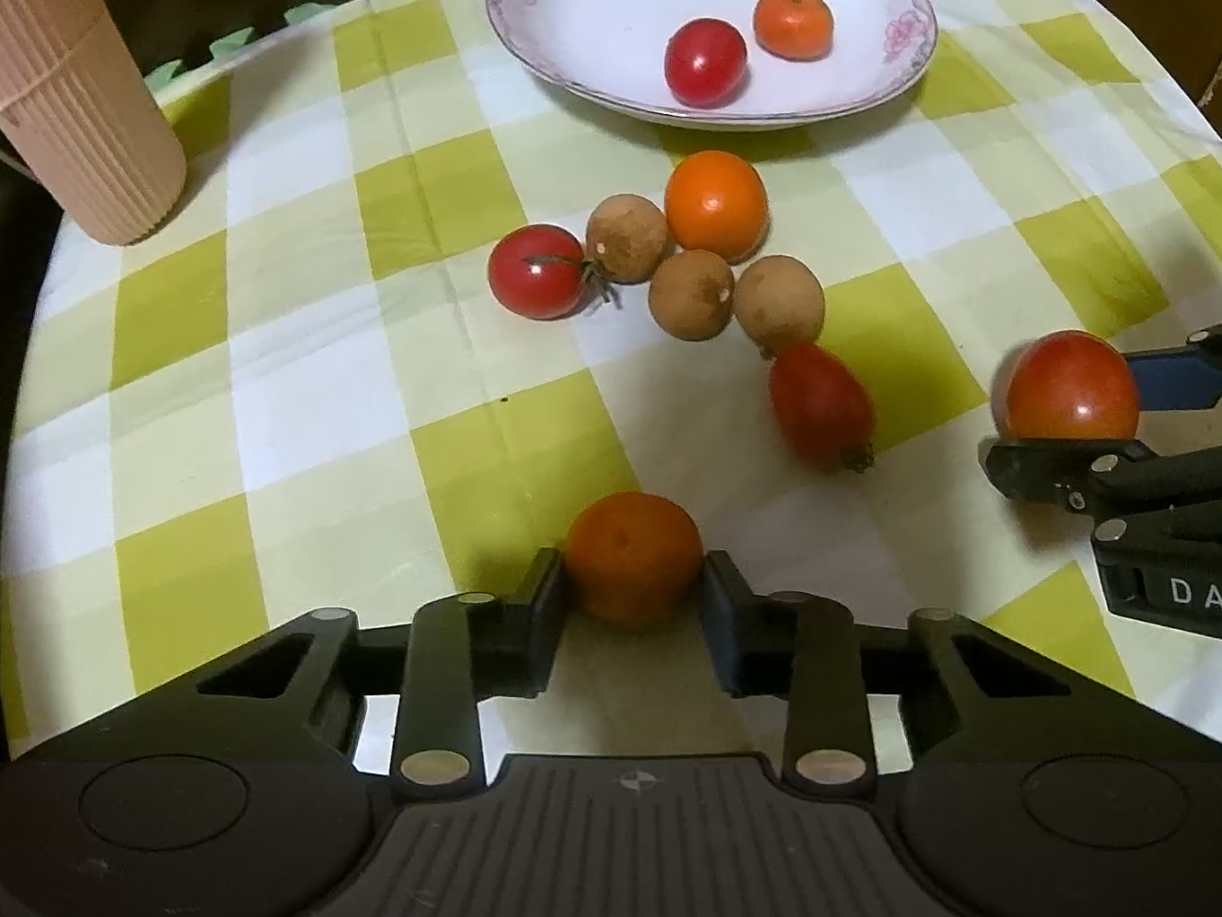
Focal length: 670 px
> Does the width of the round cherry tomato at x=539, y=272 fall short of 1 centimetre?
No
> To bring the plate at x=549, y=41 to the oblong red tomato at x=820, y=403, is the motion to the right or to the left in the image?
Right
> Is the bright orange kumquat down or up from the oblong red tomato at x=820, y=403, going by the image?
Up
